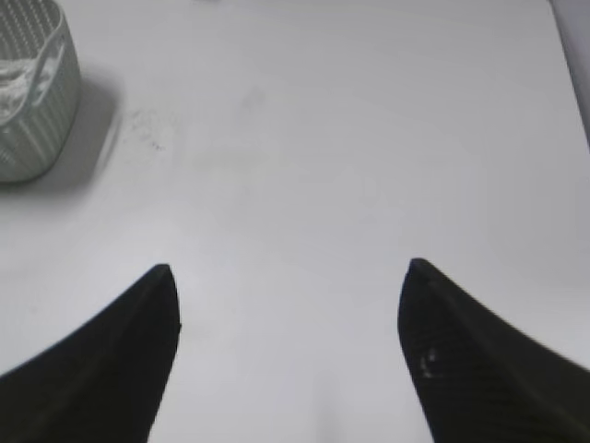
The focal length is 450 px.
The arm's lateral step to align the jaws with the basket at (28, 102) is 180 mm left.
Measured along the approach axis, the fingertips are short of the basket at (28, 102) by 223 mm.
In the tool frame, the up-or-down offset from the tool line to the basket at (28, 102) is 6 mm up.
